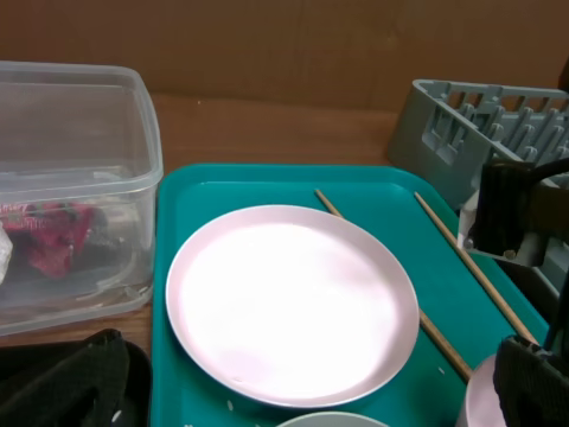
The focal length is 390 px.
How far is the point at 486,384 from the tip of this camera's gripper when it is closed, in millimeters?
168

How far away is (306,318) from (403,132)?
1.000ft

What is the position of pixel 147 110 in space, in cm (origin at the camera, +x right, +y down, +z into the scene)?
(-9.8, -7.4, 28.4)

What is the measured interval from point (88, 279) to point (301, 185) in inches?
9.13

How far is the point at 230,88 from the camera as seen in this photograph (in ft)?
1.904

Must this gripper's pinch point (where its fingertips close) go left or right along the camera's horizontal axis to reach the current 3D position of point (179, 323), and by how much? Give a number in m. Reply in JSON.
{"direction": "left", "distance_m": 0.074}

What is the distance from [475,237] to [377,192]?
10.18 inches

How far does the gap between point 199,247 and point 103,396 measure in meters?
0.221

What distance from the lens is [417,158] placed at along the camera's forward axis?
0.462 m

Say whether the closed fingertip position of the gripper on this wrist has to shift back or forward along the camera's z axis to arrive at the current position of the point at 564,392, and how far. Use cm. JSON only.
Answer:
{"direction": "back", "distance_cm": 2.8}

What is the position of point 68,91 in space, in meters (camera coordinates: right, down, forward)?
(-0.182, -0.103, 0.338)

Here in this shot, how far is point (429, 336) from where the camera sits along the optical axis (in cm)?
28.7

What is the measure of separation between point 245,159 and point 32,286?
259 mm

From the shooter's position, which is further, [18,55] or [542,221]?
[18,55]

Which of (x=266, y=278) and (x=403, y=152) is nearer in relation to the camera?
(x=266, y=278)

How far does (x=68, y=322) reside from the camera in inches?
10.29

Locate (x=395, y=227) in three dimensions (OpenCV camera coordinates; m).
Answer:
(0.115, 0.014, 0.391)

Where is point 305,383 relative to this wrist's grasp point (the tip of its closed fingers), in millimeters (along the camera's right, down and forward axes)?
(7, 74, 148)

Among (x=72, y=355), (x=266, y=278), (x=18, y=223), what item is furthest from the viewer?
(x=266, y=278)

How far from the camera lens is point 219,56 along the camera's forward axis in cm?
55.0

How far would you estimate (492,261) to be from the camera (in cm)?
35.3

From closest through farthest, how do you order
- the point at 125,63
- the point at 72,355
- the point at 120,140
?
the point at 72,355
the point at 120,140
the point at 125,63

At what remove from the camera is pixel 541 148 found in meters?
0.556

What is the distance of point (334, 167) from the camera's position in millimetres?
436

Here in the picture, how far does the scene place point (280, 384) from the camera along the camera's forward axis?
0.241 metres

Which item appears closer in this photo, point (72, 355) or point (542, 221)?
point (72, 355)

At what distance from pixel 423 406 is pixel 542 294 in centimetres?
15.9
